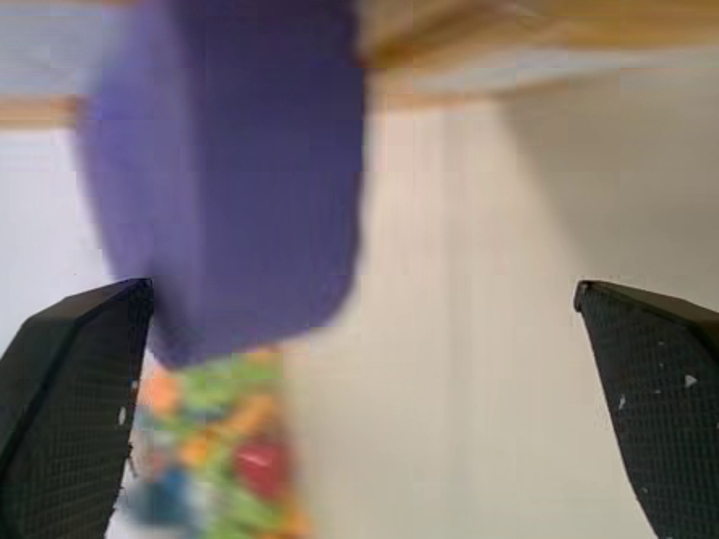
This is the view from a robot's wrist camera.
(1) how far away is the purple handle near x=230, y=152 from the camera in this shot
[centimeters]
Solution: 7.3
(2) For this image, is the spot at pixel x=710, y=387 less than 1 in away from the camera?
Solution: no
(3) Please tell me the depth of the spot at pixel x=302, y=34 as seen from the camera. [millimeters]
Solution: 69
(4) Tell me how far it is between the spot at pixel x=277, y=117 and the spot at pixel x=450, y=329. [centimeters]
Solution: 19.8
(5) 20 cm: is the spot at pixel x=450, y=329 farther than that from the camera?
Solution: yes
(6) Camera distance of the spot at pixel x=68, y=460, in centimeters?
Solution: 6.8
